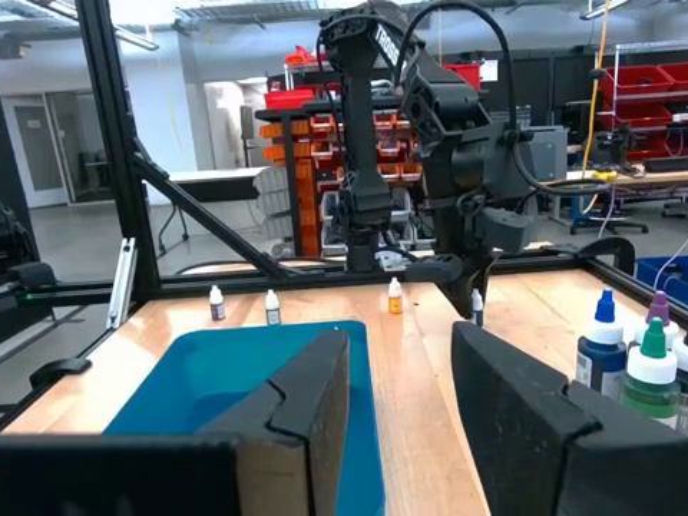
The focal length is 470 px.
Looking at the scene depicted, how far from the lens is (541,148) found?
2.233 metres

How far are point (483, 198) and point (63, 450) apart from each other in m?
0.508

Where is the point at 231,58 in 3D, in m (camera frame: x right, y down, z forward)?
(-1.113, -1.989, 4.579)

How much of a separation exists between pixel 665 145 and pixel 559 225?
0.996 meters

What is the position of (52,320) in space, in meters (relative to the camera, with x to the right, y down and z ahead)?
(-2.143, 0.459, 3.411)

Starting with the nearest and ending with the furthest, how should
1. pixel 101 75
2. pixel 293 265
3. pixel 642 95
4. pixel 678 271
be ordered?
pixel 101 75, pixel 293 265, pixel 678 271, pixel 642 95

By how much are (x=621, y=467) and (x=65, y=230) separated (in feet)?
16.029

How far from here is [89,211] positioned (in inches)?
191.16

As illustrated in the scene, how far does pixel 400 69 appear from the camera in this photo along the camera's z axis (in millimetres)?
561

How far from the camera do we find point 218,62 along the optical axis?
15.017ft

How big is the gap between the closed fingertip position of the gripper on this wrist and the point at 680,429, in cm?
30.0

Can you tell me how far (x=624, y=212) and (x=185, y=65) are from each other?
4351 millimetres

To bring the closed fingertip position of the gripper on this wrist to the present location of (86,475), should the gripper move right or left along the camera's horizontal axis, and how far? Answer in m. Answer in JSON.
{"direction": "left", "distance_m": 0.034}

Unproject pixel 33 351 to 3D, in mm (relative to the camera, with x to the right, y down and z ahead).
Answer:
(-1905, 578, 2848)

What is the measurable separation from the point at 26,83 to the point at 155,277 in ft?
15.475

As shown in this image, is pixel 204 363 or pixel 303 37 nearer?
pixel 204 363

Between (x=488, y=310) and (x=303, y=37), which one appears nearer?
(x=488, y=310)

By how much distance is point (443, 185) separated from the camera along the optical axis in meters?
0.529

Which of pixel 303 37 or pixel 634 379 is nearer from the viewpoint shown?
pixel 634 379

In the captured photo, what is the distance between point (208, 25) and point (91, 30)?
438.4 cm

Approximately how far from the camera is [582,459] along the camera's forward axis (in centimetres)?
5.4

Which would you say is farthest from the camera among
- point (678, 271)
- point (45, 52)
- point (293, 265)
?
point (45, 52)

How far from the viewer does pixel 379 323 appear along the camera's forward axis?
620mm

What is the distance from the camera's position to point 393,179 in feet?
7.446

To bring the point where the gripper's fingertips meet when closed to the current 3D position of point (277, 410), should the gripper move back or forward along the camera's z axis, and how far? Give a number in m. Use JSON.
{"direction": "back", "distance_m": 0.046}

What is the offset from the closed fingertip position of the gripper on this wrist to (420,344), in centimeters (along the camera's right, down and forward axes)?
(7.9, 8.6, 44.0)

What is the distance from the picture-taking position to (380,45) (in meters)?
0.595
